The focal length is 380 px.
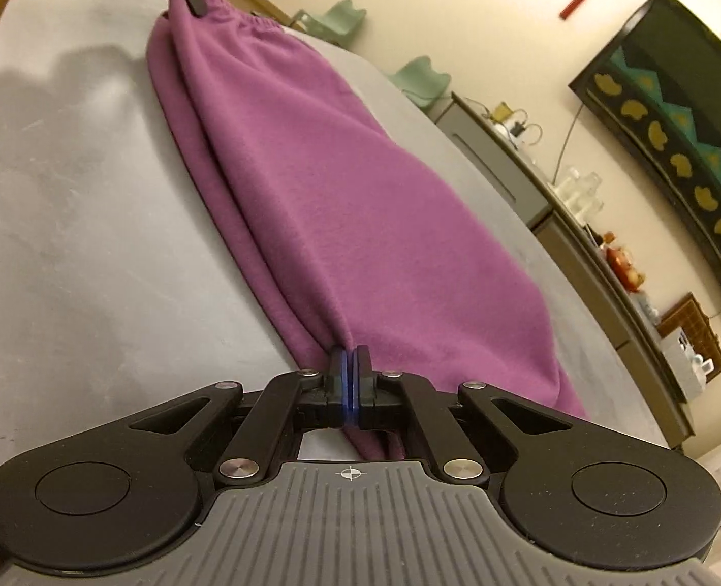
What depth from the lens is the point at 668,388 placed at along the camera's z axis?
1.104m

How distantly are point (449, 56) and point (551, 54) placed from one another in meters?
0.524

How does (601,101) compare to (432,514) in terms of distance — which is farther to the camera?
(601,101)

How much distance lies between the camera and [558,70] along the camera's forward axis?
1.345 m

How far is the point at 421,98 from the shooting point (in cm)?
165.5

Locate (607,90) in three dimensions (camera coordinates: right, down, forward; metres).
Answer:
(1.060, -0.854, 1.188)

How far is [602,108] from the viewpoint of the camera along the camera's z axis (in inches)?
48.57

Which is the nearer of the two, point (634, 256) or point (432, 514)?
point (432, 514)

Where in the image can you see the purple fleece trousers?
(347, 181)

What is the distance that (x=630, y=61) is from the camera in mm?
1077

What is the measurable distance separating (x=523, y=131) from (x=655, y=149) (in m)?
0.626

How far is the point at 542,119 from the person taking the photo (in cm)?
145.3

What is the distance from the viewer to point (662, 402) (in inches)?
42.88

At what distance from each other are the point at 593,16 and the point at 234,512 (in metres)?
2.057

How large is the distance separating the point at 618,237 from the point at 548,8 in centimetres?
114.6

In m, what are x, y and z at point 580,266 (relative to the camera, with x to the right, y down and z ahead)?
(0.823, -0.095, 1.248)

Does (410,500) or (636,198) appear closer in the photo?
(410,500)

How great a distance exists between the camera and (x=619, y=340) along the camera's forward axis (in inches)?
46.71

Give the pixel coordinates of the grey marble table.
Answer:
(67, 256)
